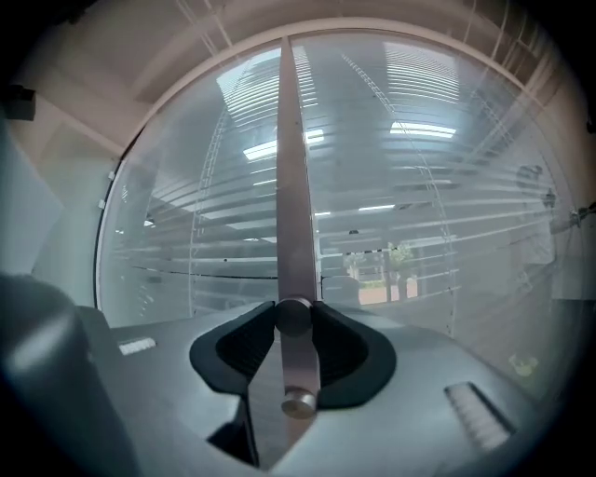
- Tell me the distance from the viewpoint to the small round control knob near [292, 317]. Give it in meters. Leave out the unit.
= 0.096
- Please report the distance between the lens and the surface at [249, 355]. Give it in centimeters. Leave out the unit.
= 6.6
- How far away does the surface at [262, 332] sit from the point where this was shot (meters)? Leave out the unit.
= 0.080
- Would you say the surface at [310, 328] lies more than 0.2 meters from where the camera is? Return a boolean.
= False
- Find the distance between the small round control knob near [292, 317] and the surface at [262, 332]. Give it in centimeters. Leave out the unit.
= 2.5
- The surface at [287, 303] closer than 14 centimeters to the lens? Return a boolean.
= True
